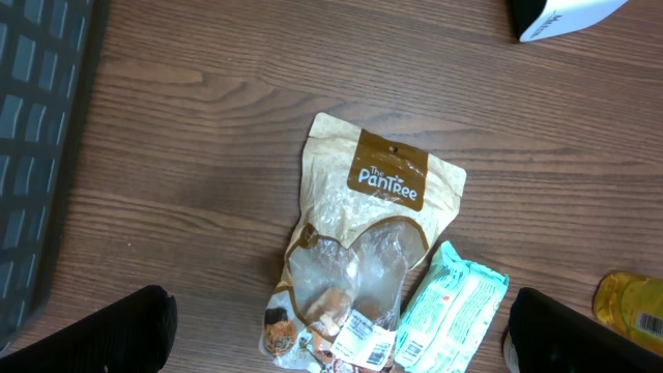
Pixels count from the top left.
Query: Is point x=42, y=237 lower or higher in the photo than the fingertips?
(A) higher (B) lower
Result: A
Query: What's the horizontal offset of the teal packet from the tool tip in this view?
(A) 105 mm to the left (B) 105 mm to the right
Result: B
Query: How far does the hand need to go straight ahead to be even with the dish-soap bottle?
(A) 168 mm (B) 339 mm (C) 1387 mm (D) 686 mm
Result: A
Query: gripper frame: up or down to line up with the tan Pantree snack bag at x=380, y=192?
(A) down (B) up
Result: A
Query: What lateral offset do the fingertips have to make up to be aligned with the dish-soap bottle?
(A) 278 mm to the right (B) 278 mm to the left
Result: A
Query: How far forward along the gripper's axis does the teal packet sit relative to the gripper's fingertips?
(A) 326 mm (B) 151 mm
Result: B
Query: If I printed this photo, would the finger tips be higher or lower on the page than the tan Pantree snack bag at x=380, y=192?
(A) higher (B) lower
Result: B
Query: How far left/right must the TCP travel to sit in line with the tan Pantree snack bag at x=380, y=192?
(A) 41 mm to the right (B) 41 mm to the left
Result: A
